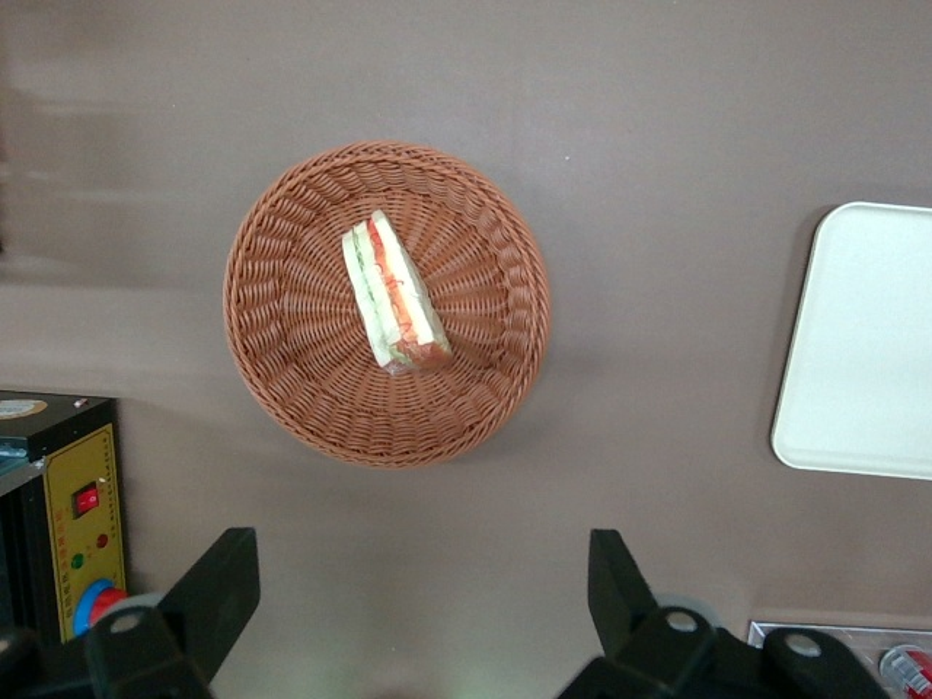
Query: Would rotating the camera to the left push the basket at (x=296, y=334) further from the centre of view?
Result: no
Query: Is the horizontal gap from the basket at (x=296, y=334) to the left edge bigger than half the image width?
Result: no
